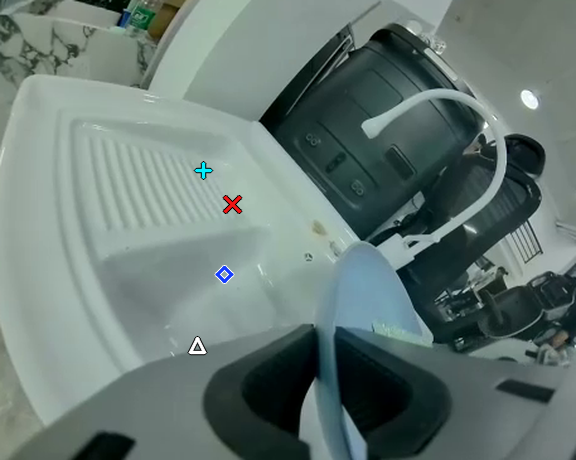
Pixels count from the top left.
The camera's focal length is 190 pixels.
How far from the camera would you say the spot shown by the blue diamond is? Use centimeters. 32.5 cm
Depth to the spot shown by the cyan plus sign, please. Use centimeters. 32.3 cm
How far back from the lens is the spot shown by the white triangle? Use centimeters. 23.8 cm
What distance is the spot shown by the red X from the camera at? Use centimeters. 33.0 cm
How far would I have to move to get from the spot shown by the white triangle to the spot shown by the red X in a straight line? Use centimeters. 22.8 cm
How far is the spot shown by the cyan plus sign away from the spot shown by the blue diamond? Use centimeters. 18.3 cm
